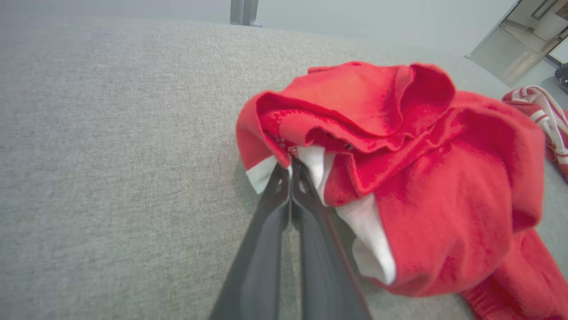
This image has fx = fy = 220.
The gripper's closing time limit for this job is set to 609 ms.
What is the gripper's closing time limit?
609 ms
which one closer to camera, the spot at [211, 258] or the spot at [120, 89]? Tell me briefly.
The spot at [211, 258] is closer.
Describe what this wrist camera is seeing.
A dark two-fingered gripper reaches up from the bottom of the view to a bunched red and white piece of clothing or cloth. It is over a grey, fabric-like surface, with a pale wall or panel behind. More striped fabric is partly visible at the right edge.
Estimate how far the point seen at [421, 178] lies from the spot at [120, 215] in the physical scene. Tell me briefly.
Straight line: 5.7 inches.
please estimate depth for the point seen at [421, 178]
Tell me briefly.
It's 3.5 inches away.
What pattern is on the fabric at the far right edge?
Red and white stripes
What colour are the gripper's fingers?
The gripper's fingers are dark grey or black.
